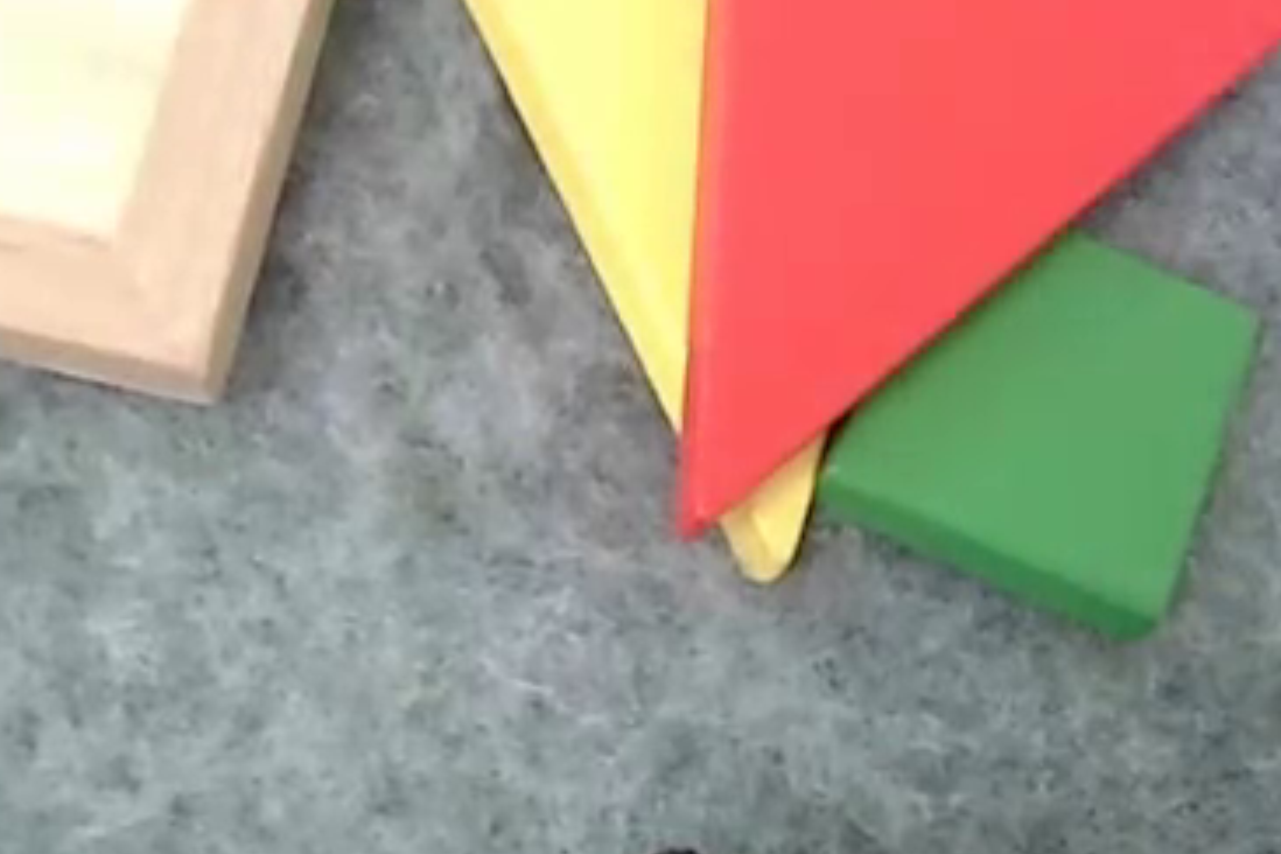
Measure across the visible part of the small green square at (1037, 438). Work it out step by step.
True size ≈ 3.6 cm
Opposite edges: (977, 576), (1120, 253)
Size in pixels = √((1120 - 977)² + (576 - 253)²) = 353 px
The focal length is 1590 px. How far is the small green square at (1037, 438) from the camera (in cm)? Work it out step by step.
Depth = focal length × true size / size in pixels = 1590 × 3.6 / 353 = 16.2 cm
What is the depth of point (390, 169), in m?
0.156
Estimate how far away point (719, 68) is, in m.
0.144
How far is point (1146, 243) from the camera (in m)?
0.171
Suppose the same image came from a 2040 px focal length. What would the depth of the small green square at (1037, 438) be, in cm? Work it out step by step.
Depth = focal length × true size / size in pixels = 2040 × 3.6 / 353 = 20.8 cm
